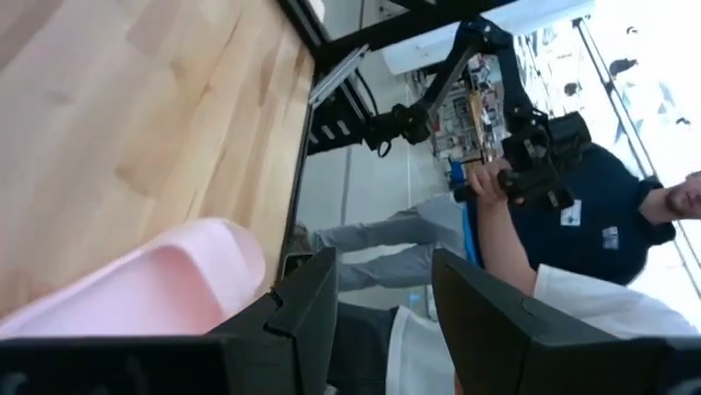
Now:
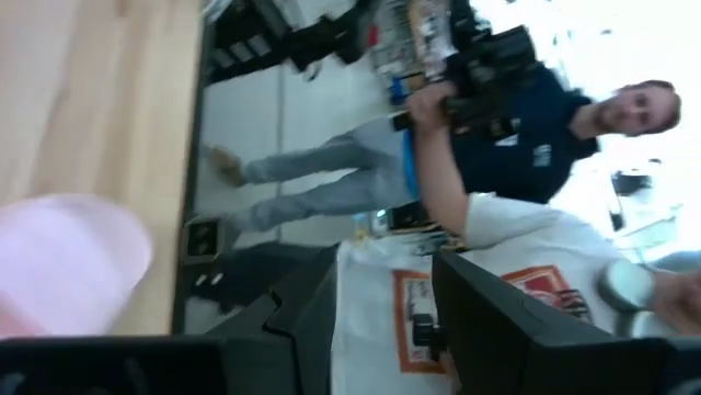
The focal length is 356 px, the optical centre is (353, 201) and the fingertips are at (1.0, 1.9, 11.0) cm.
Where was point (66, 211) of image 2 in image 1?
[220, 226]
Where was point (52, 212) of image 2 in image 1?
[213, 226]
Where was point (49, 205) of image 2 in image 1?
[215, 221]
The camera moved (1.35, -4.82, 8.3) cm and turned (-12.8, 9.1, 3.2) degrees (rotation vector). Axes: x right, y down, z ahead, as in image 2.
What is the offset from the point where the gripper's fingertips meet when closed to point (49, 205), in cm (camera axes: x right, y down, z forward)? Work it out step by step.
Match in image 1: (215, 221)
Lens distortion: small
Without the rotation = (215, 221) rotated by (12.8, -9.1, -3.2) degrees = (142, 149)
Disparity in x = 142 - 49 = 93 px
Pixels from centre = 142 - 353 = -211 px
Depth = (focal length * move right - pixels from centre * move ahead) / disparity = (356 * 1.35 - (-211) * 8.3) / 93 = (480.6 - (-1751.3)) / 93 = 2231.9 / 93 = 24.0 cm
Right of the camera ~ -20.8 cm
Down from the camera ~ 0.3 cm
From the fingertips = (right, down, depth) - fingertips = (-20.8, 0.3, 24.0) - (1.0, 1.9, 11.0) = (-21.8, -1.6, 13.0) cm
Between the fingers? no
